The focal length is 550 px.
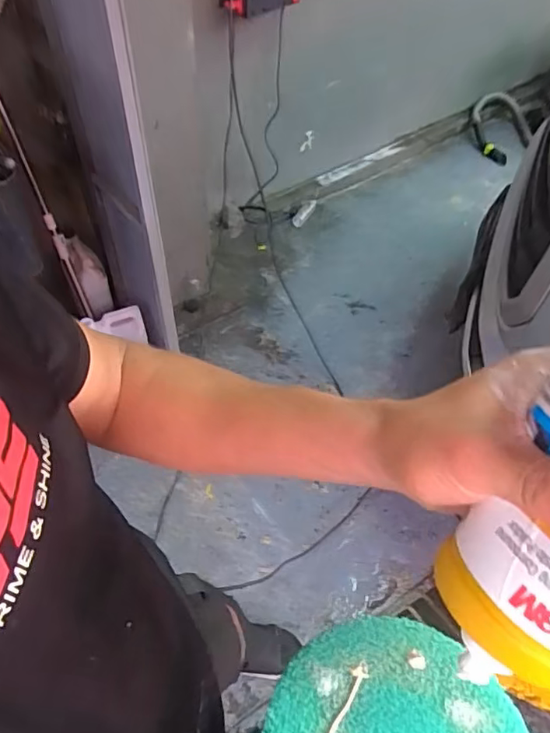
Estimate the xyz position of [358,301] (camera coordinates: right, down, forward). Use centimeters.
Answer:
(27.9, -21.1, 196.7)

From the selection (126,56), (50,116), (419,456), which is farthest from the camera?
(50,116)

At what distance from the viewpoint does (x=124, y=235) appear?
4.533ft

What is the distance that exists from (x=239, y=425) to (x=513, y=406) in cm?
15.5

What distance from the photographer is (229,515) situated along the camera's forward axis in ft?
4.710

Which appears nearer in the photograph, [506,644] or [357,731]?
[506,644]

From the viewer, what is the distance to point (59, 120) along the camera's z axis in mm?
1436

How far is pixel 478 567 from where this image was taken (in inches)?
9.80

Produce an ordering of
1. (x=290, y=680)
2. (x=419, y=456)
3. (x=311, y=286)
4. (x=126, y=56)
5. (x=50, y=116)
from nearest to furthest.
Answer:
(x=419, y=456) < (x=290, y=680) < (x=126, y=56) < (x=50, y=116) < (x=311, y=286)

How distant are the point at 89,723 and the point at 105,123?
1.175 metres

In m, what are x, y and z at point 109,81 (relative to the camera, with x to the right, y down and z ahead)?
(-0.319, -0.535, 1.077)

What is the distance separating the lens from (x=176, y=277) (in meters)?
1.780

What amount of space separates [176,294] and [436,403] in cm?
161.2

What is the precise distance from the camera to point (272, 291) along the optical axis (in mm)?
1981

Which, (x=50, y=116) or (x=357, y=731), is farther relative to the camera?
(x=50, y=116)

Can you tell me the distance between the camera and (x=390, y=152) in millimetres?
2526

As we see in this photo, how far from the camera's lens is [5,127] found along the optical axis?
126.8cm

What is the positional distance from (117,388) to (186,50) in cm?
121.6

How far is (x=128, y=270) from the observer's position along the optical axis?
1.467 metres

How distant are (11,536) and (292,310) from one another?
1.739m

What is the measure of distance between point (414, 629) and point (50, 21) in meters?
1.290

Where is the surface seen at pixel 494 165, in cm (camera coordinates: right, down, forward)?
(91.9, -83.9, 253.7)
